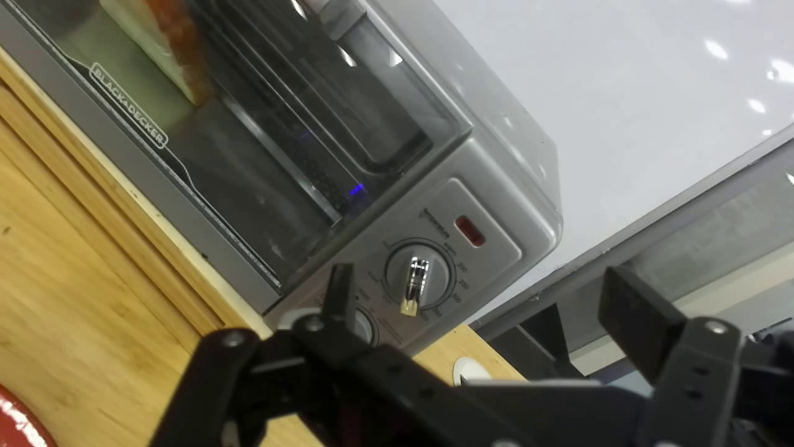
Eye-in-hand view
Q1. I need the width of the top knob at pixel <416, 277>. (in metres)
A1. 0.04

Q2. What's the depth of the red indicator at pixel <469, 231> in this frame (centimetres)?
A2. 25

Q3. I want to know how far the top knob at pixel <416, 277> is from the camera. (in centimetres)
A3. 25

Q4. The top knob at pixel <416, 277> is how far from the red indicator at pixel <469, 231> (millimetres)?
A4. 39

